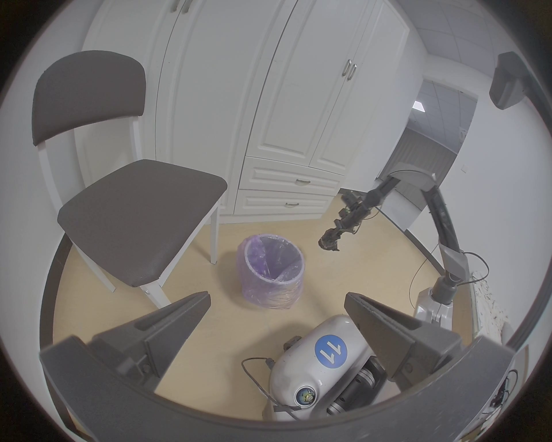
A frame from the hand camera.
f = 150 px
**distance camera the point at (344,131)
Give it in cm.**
78.5 centimeters

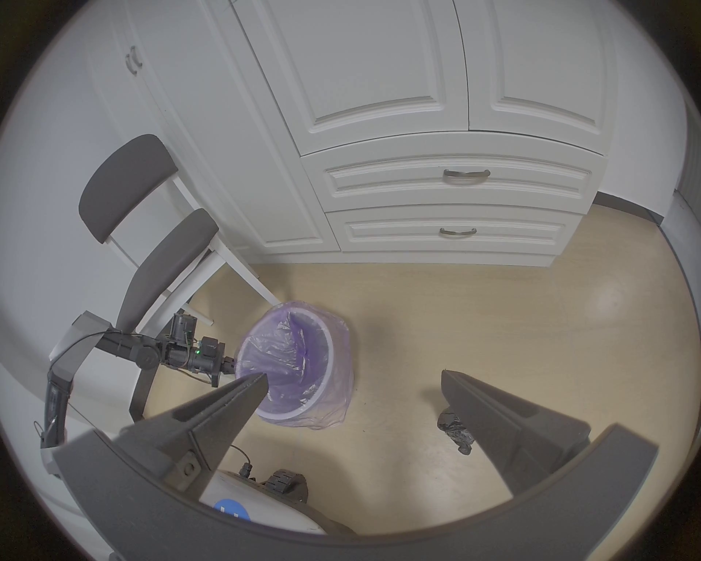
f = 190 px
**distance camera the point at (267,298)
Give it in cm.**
55.0 centimeters

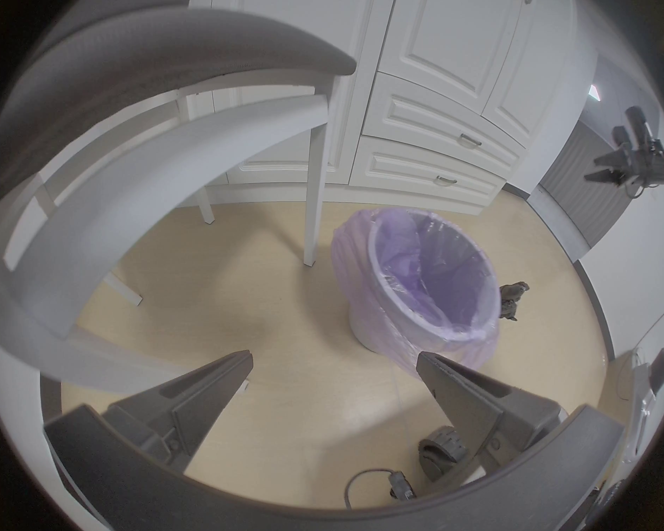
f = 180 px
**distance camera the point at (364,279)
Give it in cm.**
24.2 centimeters

